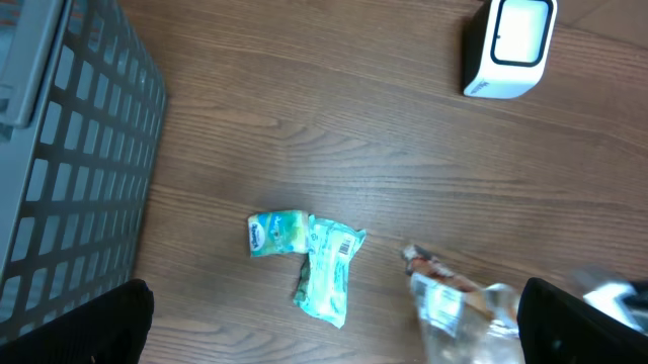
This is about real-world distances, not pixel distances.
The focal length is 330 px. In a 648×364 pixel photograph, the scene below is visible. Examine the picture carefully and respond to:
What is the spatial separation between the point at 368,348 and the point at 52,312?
1.166 feet

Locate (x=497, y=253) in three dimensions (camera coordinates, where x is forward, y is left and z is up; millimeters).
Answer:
(473, -248, -102)

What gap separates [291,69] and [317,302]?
314 mm

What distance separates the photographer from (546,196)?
485mm

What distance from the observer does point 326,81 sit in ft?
1.517

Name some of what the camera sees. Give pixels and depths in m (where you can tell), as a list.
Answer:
- white label (442,299)
- grey basket (71,152): 0.241 m

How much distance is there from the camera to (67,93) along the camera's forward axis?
225 millimetres

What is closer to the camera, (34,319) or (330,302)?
(34,319)

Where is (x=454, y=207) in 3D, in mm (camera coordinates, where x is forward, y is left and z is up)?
(470, -184, -36)

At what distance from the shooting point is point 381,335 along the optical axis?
0.450 m

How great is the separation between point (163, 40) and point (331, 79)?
23.4 centimetres

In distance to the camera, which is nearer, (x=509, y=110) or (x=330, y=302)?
(x=330, y=302)

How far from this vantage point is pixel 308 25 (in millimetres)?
465

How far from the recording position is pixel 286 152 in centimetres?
45.1

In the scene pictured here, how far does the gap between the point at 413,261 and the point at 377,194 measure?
0.104 meters

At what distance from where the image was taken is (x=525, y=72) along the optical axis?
423 millimetres

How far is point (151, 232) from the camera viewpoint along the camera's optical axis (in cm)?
42.7

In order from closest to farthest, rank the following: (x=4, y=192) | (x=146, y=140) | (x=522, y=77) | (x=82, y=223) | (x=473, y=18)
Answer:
(x=4, y=192) < (x=82, y=223) < (x=146, y=140) < (x=522, y=77) < (x=473, y=18)
